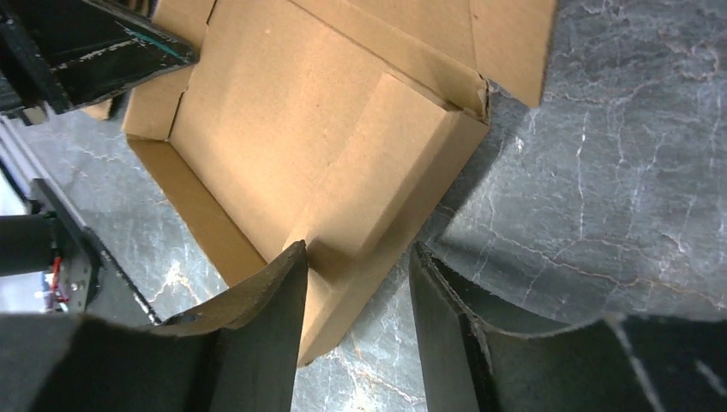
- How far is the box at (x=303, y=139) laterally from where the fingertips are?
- 2.8cm left.
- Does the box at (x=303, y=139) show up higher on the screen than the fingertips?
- Yes.
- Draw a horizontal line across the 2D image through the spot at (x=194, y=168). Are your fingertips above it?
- No.
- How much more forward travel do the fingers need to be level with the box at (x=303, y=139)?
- Roughly 6.7cm.
